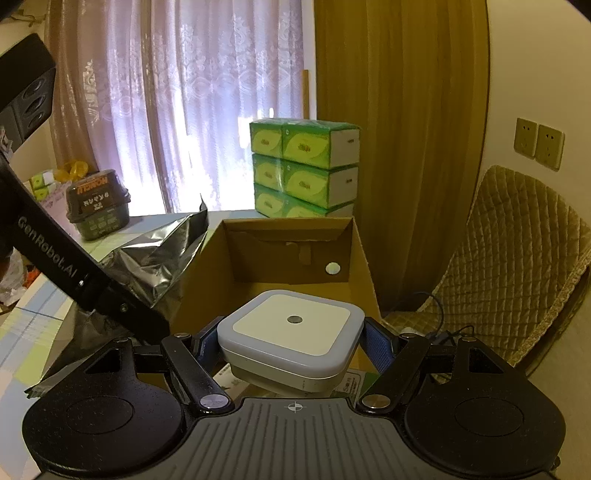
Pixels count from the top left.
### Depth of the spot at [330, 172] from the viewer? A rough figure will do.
50 centimetres

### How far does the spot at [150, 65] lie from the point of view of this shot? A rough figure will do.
113 centimetres

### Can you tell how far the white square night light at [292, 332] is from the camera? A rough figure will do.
11 centimetres

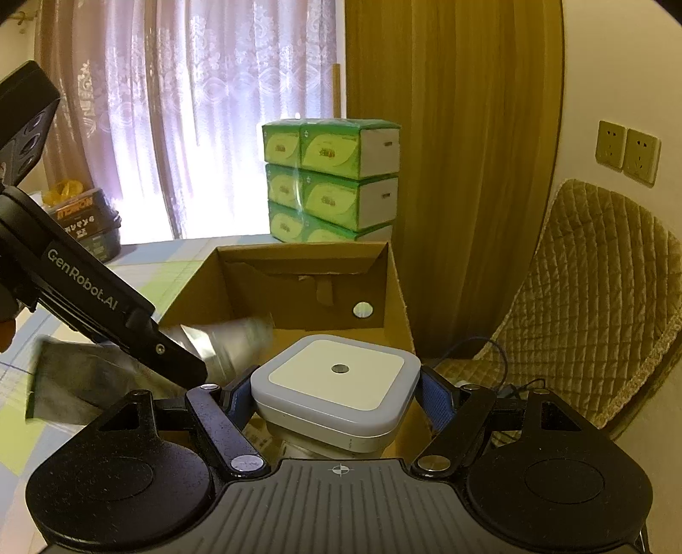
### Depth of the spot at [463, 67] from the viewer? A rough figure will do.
49 centimetres

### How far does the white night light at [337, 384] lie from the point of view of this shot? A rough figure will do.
11 centimetres

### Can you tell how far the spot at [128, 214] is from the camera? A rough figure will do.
145 centimetres

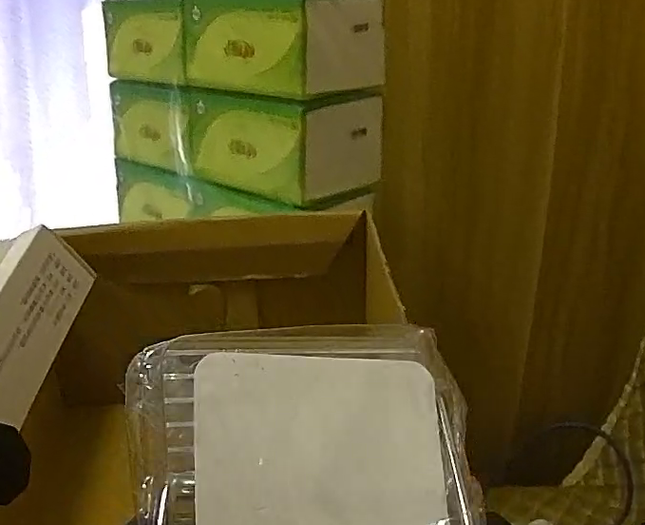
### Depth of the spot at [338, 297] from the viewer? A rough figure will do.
43 centimetres

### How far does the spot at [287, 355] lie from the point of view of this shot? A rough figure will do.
14 centimetres

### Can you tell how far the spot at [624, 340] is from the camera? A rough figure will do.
89 centimetres

